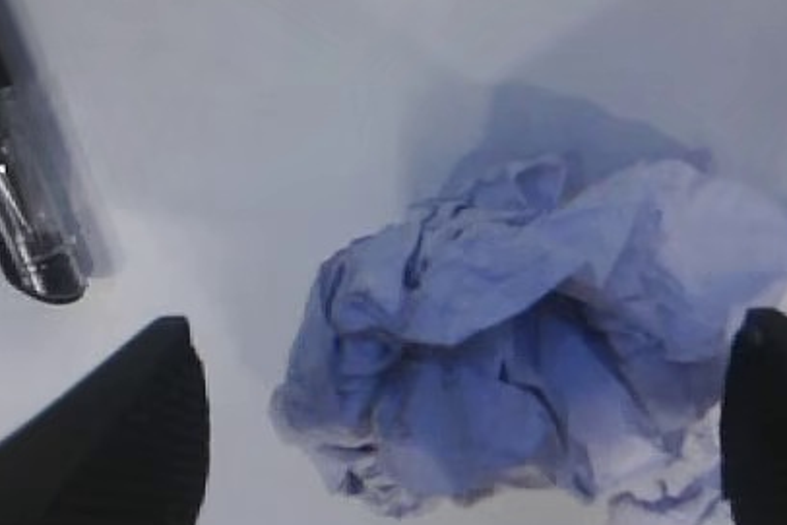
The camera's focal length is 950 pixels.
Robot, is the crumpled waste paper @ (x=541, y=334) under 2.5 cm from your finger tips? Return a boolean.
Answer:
true
